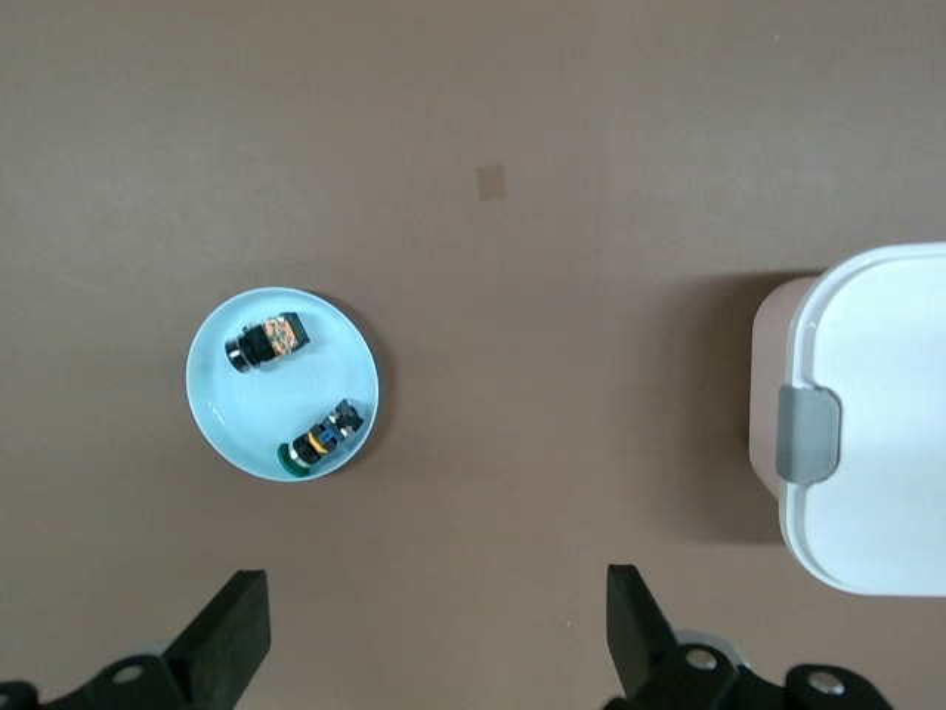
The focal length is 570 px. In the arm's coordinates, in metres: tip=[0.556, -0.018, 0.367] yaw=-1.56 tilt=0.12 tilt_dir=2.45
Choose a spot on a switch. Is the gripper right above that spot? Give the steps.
Switch: pixel (274, 339)
Spot straight below the gripper: (497, 356)
Offset right in the image ≈ -0.202 m
Offset up in the image ≈ 0.022 m
Image right, in the arm's axes = (cos(yaw), sin(yaw)) = (cos(-1.56), sin(-1.56)) = (0.011, -1.000)
Image up, in the arm's axes = (-sin(yaw), cos(yaw)) = (1.000, 0.011)
Move = offset right × image right + offset up × image up = -0.202 × (0.011, -1.000) + 0.022 × (1.000, 0.011) = (0.020, 0.202) m
Target = tip + move = (0.556, -0.018) + (0.020, 0.202) = (0.576, 0.184) m
Distance to move = √(0.020² + 0.202²) = 0.203 m
Lined up (within 0.02 m)? 0.203 ≥ 0.02, so no
